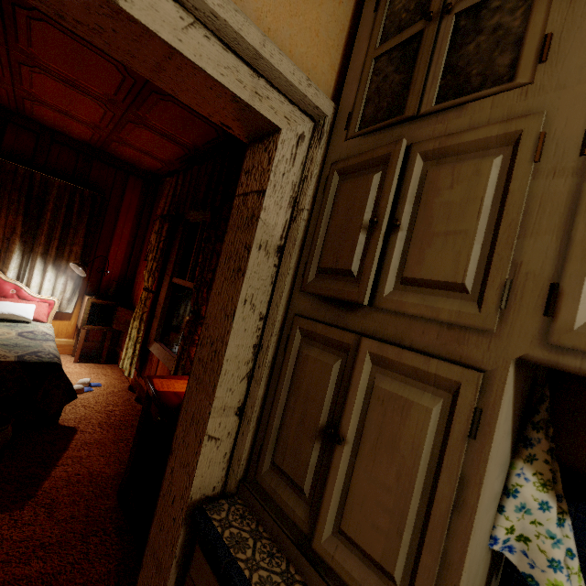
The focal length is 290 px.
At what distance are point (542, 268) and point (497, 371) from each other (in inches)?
8.6

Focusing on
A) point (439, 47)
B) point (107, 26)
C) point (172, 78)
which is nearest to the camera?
point (107, 26)

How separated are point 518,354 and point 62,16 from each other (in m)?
1.35

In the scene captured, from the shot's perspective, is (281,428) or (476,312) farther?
(281,428)

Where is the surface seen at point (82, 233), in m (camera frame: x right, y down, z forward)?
(-2.86, -0.82, 3.99)

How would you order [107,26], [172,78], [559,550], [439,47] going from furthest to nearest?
[172,78] > [439,47] > [107,26] > [559,550]

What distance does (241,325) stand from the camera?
40.6 inches

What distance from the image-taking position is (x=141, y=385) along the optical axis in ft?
11.3

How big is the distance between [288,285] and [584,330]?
79 centimetres

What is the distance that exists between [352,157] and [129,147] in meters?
3.85

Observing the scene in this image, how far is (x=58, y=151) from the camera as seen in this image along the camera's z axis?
3.83 m

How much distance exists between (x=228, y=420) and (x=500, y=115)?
1.19 metres

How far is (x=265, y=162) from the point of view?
1.06 meters

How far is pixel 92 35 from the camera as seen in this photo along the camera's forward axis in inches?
31.6

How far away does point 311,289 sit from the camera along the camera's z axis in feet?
3.27

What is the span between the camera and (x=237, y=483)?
42.3 inches

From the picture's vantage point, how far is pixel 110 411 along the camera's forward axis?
2979mm

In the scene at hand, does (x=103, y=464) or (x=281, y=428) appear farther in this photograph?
(x=103, y=464)

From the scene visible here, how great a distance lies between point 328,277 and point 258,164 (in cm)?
51

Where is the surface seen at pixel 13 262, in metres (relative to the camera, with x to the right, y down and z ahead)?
(-3.42, -0.38, 3.59)

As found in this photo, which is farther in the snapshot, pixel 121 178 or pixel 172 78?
pixel 121 178

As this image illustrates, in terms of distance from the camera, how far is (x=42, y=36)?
81.2 inches

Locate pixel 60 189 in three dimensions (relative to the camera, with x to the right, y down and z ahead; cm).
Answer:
(-304, -135, 383)
